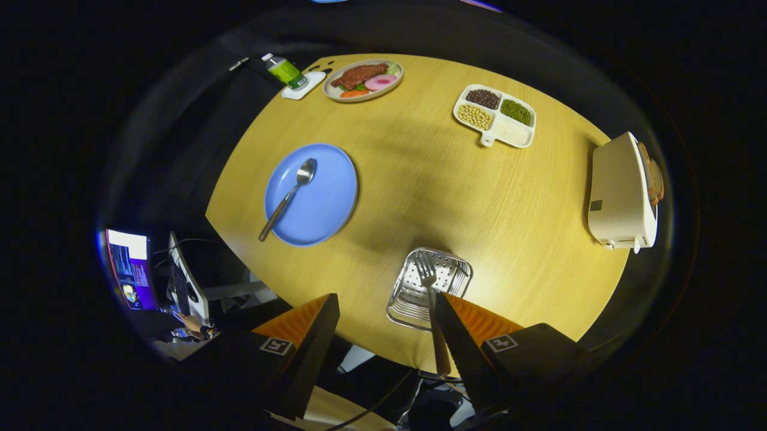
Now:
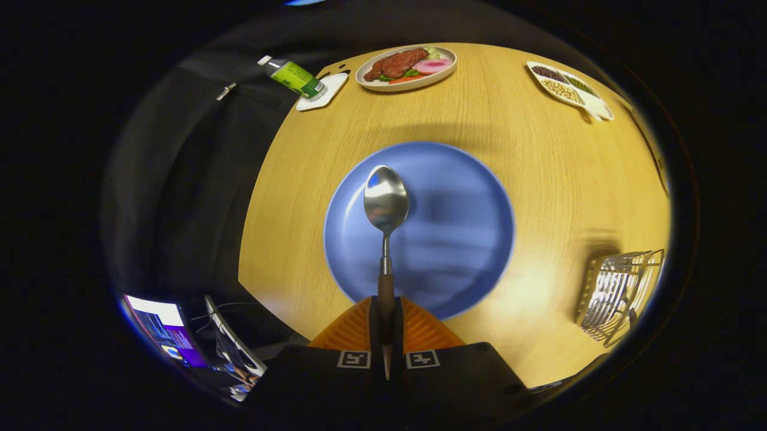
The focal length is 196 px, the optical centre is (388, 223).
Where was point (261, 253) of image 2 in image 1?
[228, 197]
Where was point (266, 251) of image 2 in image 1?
[231, 195]
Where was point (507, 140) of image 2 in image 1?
[385, 151]
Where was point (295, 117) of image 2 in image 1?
[277, 101]
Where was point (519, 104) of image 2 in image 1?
[419, 125]
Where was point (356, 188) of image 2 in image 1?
[289, 166]
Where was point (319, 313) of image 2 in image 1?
[251, 239]
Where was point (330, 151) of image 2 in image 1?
[287, 136]
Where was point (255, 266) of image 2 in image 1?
[221, 205]
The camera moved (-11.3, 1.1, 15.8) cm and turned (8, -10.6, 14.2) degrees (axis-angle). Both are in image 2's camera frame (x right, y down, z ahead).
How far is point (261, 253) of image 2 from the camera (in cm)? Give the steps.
Match in image 1: (228, 197)
Lens distortion: too large to triangulate
Depth by eye ≈ 33.4 cm
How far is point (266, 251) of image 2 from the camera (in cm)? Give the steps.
Match in image 1: (231, 195)
Lens distortion: too large to triangulate
Depth by eye ≈ 32.6 cm
